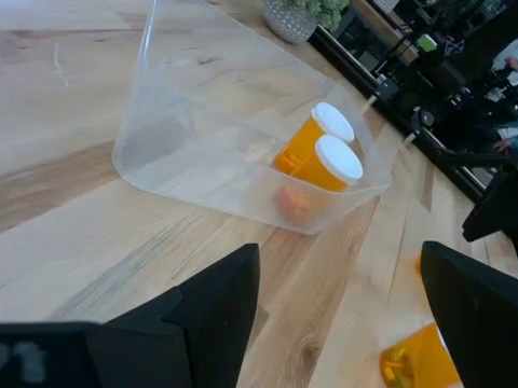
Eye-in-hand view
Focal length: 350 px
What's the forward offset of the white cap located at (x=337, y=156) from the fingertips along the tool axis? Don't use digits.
seventeen centimetres
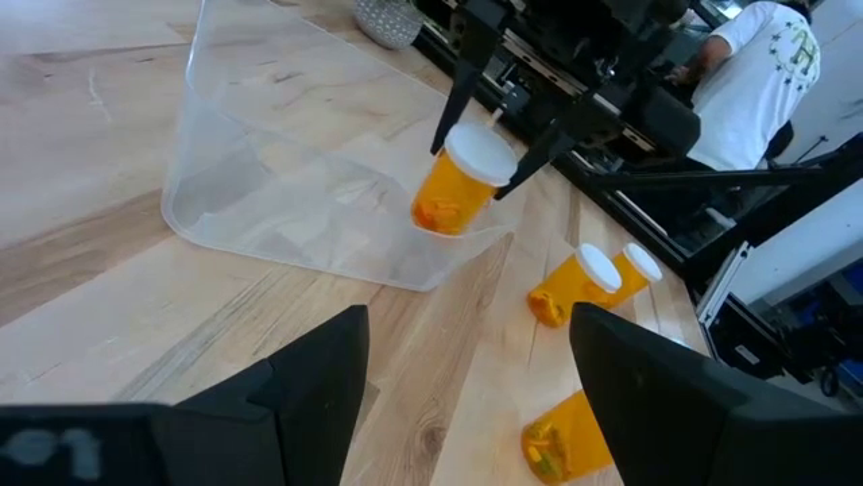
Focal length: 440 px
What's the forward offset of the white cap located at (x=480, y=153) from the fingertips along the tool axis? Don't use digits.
sixteen centimetres
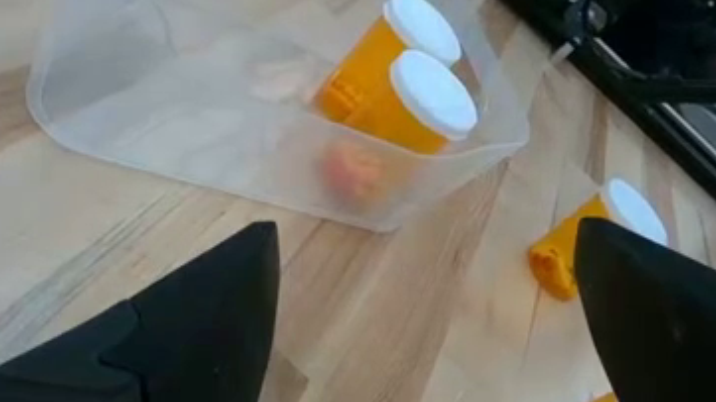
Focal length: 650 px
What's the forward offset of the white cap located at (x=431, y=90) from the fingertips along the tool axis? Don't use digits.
seventeen centimetres
